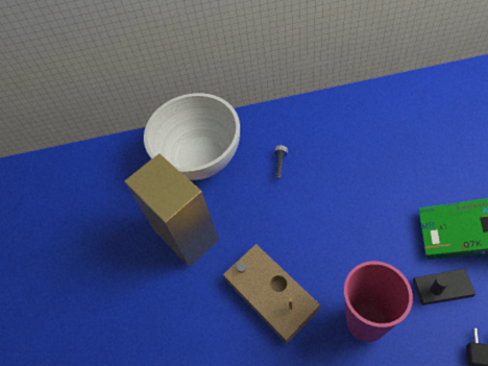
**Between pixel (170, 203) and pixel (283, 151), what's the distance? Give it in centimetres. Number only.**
22.2

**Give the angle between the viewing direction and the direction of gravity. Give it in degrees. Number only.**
31

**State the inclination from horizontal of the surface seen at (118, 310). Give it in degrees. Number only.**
0

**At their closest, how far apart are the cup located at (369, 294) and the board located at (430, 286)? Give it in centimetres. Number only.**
4.3

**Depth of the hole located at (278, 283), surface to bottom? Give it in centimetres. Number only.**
1.6

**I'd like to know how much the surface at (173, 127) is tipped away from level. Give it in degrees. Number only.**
62

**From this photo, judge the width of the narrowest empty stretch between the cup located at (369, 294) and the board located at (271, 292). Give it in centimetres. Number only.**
3.0

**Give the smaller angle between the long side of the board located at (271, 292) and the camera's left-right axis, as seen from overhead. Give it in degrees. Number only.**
47

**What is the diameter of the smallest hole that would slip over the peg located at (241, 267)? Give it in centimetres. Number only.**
1.1

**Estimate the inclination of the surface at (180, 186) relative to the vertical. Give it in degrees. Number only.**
90

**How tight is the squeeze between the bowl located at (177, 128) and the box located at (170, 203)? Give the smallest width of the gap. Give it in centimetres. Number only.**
1.6

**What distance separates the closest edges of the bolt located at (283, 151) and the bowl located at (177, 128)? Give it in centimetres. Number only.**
5.6

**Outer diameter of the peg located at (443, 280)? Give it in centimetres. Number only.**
1.4

